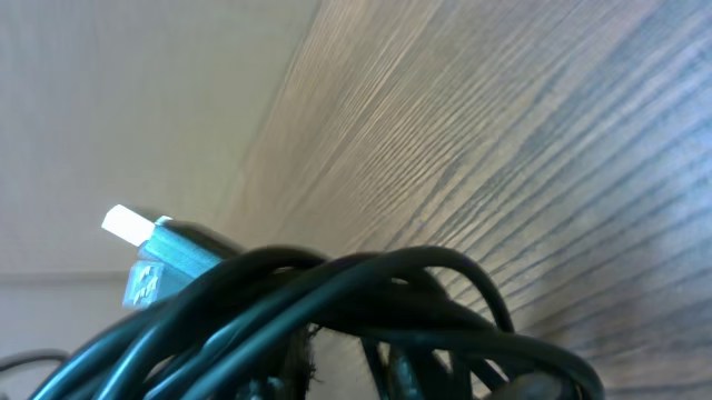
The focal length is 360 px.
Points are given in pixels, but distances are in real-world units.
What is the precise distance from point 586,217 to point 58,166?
0.611 meters

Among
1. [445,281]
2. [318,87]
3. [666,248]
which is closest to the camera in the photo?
[666,248]

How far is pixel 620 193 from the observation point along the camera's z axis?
5.69 inches

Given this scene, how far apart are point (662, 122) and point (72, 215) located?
74.0 centimetres

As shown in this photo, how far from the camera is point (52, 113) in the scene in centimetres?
42.2

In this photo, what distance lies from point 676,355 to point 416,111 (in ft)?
0.588

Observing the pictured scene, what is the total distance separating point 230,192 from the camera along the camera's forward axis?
0.606 m

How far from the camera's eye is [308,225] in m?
0.368

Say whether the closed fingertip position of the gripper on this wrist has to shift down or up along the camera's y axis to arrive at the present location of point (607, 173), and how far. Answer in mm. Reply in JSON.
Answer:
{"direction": "up", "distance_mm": 45}

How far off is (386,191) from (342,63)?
139 mm

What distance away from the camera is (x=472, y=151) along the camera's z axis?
206 mm

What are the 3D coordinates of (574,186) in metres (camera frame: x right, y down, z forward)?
(0.099, -0.005, 0.159)

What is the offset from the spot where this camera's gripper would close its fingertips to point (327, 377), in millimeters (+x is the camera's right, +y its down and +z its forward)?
(-22, 125, 226)

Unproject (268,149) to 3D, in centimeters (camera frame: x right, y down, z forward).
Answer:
(-11.0, -6.4, 47.2)

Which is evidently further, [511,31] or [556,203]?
[511,31]

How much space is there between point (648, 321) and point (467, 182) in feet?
0.333

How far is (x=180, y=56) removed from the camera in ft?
1.314

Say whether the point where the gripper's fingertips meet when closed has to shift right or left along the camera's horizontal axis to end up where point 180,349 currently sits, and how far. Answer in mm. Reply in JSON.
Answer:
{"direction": "left", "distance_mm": 34}

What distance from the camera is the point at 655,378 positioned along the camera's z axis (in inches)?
5.23

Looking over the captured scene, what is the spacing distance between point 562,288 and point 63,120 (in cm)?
54.0

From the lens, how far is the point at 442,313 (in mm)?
81

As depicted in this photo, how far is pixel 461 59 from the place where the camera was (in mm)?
215

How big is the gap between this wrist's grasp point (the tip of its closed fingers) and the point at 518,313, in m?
0.119

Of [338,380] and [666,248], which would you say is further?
[338,380]

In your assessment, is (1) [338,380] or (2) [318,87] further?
(2) [318,87]

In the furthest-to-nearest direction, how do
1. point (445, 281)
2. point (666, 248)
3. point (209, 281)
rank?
point (445, 281), point (666, 248), point (209, 281)

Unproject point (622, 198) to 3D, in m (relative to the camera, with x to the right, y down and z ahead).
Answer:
(0.109, 0.000, 0.144)
